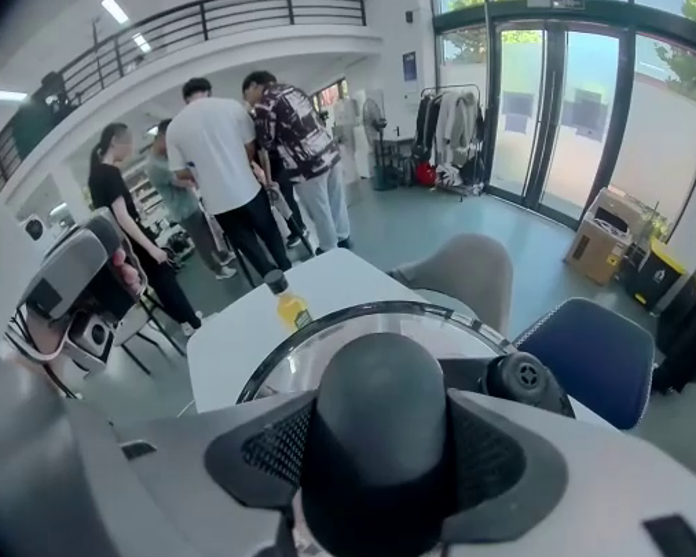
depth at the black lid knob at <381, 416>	0.2 feet.
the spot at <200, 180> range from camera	4.1 feet.
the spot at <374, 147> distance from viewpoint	12.3 feet.
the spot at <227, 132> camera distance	3.8 feet.
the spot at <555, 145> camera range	5.4 feet.
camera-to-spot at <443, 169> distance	10.0 feet.
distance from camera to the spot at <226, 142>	3.9 feet.
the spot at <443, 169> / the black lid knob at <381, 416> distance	12.7 feet.
